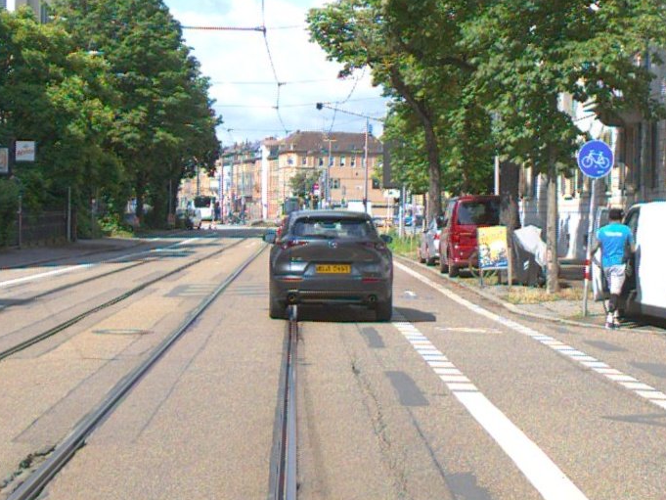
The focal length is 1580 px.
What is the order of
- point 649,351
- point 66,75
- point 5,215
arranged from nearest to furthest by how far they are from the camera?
point 649,351 → point 5,215 → point 66,75

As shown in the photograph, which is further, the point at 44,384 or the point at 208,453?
the point at 44,384

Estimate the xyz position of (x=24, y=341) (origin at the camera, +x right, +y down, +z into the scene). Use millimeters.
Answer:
(-3569, 1013, 18332)

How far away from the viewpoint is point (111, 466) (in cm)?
946

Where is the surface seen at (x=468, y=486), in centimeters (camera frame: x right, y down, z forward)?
(76, 126, 884)

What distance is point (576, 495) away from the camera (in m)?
8.64

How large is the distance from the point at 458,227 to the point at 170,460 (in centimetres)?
2992

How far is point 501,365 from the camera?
16.2m

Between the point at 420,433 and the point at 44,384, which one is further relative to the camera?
the point at 44,384

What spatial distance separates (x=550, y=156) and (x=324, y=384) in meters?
16.9

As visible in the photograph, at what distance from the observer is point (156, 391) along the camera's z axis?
13360mm

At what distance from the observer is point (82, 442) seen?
10597 mm

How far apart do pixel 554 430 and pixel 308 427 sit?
5.78 feet

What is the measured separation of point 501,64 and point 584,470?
27540 mm

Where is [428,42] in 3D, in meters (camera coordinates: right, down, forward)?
(2.24, -4.60, 36.62)

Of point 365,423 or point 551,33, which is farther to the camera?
point 551,33

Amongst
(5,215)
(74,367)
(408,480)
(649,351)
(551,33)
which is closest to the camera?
(408,480)

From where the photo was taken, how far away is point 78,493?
855cm

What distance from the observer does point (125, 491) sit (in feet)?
28.3

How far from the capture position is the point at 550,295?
29.8 m

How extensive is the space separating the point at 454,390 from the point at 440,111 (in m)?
39.6

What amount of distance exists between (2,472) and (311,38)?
4453cm

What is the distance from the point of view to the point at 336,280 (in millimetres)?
21734
